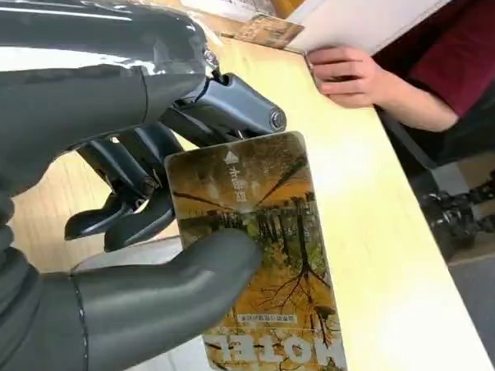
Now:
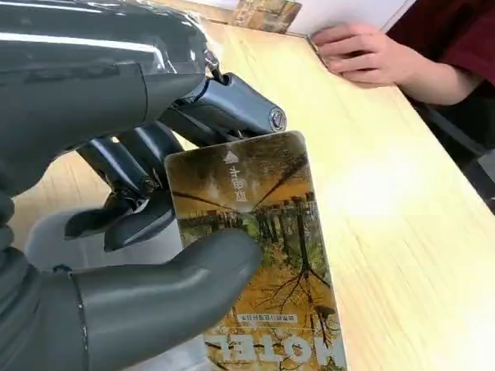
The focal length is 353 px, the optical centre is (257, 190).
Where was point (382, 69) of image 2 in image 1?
[368, 93]
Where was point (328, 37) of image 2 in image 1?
[323, 58]
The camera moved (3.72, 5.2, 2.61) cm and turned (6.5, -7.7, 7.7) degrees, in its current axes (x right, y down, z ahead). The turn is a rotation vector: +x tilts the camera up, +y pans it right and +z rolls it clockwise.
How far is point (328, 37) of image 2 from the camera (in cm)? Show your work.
In image 1: (323, 58)
Lens distortion: small
With the camera's turn undone = (323, 58) rotated by (-6.5, 7.7, -7.7) degrees = (354, 88)
Shift in y = 88 - 37 = 51 px
Pixels from centre = 88 - 190 = -102 px
Depth = (focal length * move down - pixels from centre * move ahead) / shift = (353 * 5.2 - (-102) * 2.61) / 51 = (1835.6 - (-266.22)) / 51 = 2101.82 / 51 = 41.2 cm
